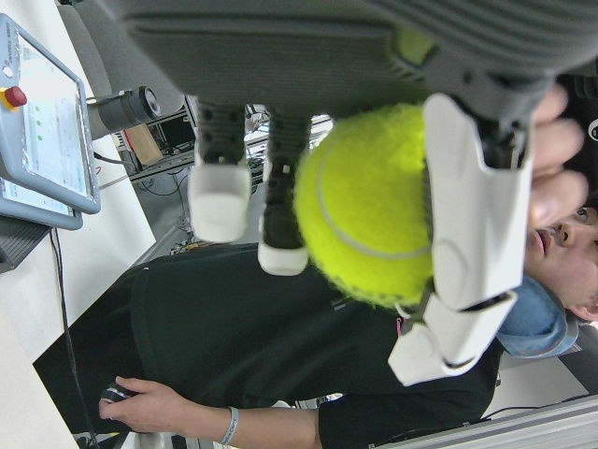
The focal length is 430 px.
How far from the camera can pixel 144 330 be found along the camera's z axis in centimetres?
79.6

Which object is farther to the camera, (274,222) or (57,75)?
(57,75)

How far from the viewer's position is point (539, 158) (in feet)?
0.53

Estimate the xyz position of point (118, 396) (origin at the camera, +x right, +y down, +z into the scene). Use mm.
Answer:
(-303, 288, 717)

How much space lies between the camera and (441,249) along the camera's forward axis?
0.282 feet

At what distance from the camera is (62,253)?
74.2cm

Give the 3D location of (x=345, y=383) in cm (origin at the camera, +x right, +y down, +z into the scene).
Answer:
(8.5, 30.4, 81.9)

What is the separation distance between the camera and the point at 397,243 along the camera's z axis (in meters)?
0.11

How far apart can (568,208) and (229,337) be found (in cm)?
71.9

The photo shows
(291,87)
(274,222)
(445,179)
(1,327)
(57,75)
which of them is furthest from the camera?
(57,75)

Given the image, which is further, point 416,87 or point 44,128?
point 44,128

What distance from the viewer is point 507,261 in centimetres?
8.2

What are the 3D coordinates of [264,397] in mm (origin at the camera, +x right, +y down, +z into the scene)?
(-67, 328, 814)

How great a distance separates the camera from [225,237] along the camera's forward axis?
159mm

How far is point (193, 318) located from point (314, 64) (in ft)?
2.56

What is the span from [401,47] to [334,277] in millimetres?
68

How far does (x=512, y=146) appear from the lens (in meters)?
0.07

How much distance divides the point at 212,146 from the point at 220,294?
2.336 feet

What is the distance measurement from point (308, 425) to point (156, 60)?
32.87 inches

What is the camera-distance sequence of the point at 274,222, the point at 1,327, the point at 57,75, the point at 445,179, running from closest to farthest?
the point at 445,179
the point at 274,222
the point at 1,327
the point at 57,75

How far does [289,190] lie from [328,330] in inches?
27.45

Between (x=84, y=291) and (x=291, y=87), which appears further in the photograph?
(x=84, y=291)

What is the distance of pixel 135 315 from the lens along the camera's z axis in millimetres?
802
